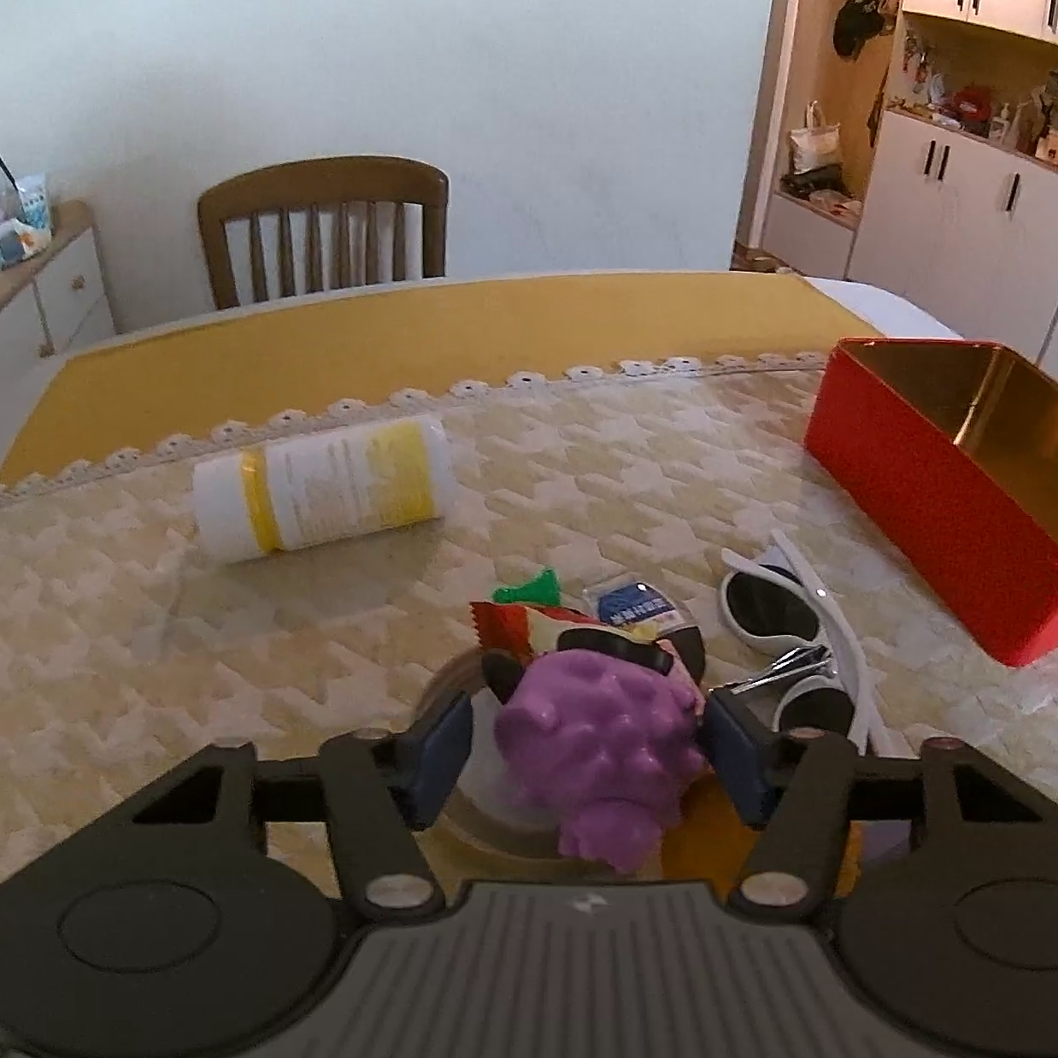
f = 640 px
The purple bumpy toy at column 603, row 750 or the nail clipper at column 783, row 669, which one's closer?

The purple bumpy toy

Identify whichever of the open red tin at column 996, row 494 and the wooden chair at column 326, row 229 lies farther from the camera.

The wooden chair

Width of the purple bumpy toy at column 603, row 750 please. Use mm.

48 millimeters

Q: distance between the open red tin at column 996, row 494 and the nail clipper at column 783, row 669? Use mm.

121 millimeters

